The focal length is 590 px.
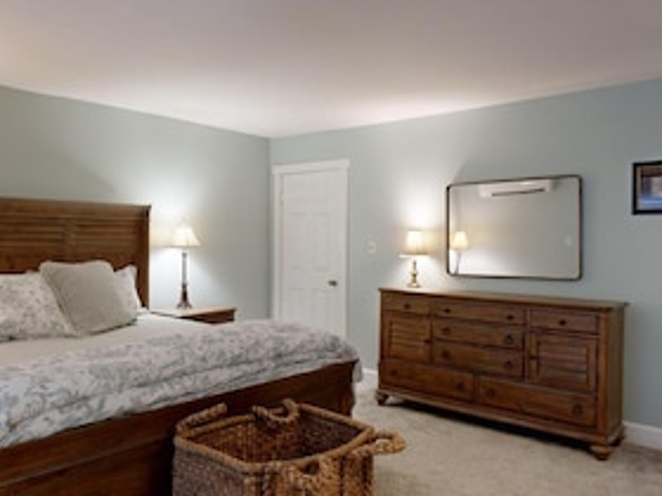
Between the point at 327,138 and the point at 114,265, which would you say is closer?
the point at 114,265

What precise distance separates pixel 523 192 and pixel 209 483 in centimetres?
325

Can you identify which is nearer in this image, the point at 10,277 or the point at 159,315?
the point at 10,277

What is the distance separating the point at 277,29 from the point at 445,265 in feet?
8.52

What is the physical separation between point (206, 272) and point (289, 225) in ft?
3.28

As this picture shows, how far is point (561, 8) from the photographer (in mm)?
2767

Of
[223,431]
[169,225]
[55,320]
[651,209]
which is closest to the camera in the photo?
[223,431]

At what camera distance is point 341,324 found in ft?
18.0

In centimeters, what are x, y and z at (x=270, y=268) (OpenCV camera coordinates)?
(-65, 20, 596)

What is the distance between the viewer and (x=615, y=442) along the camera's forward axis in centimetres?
399

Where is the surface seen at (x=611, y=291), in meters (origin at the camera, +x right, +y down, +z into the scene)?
(1.82, 0.29, 4.19)

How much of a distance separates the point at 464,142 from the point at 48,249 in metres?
3.24

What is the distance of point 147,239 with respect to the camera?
463 centimetres

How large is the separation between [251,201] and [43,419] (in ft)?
13.0

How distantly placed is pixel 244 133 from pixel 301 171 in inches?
26.1

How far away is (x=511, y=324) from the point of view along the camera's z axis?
4.05 m

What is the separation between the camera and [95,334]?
3.32m

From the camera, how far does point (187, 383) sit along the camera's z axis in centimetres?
247

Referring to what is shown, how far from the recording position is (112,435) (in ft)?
7.06

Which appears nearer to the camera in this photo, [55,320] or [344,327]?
[55,320]

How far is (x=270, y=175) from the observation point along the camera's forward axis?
595 centimetres

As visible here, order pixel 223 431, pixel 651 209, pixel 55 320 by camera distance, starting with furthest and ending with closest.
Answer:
pixel 651 209 > pixel 55 320 > pixel 223 431

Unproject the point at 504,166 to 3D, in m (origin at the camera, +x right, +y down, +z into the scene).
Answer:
(1.26, -0.61, 4.60)
